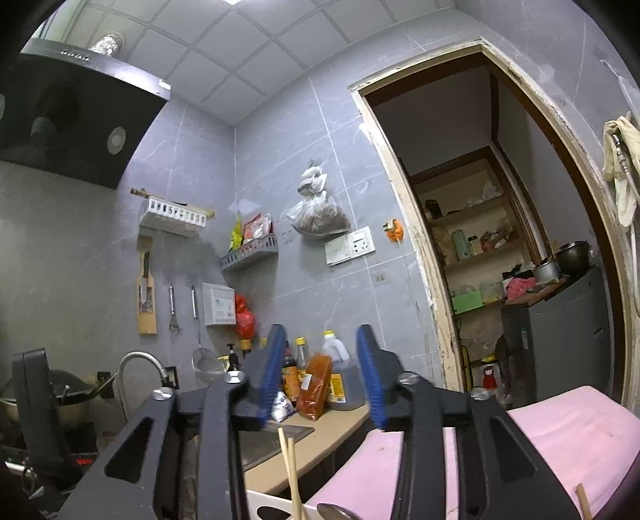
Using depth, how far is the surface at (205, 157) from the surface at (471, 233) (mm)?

1969

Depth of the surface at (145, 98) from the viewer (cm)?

38.5

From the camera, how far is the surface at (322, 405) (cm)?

63.9

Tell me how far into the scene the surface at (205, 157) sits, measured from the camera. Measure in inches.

43.4

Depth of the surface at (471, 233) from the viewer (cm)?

172.7

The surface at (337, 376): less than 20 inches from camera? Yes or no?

No.

